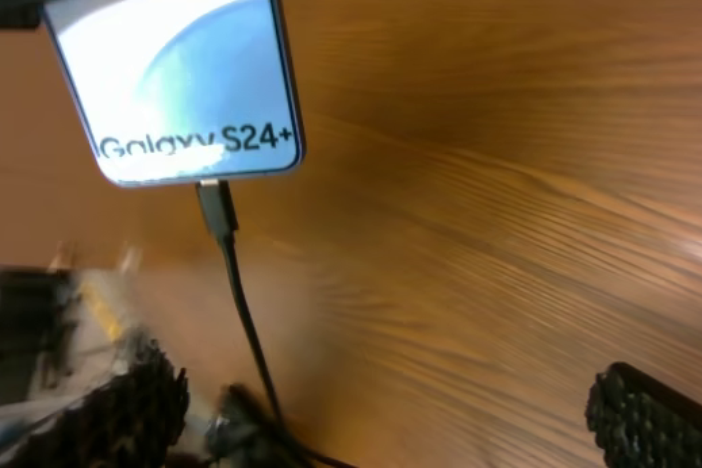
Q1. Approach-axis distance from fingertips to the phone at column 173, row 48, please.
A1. 0.079 m

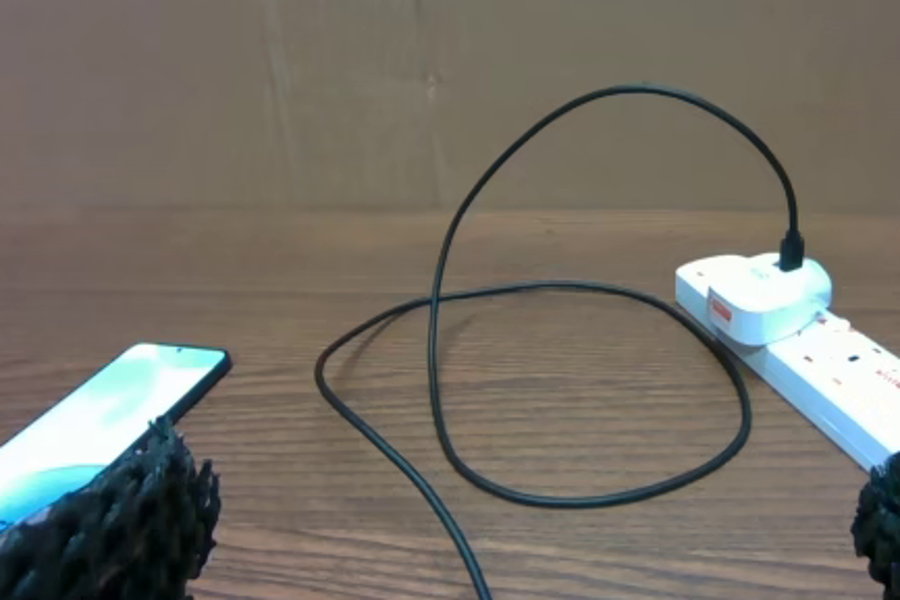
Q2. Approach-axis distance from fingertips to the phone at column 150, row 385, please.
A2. 0.255 m

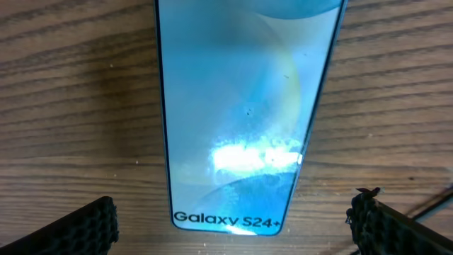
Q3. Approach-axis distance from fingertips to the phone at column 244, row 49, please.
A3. 0.031 m

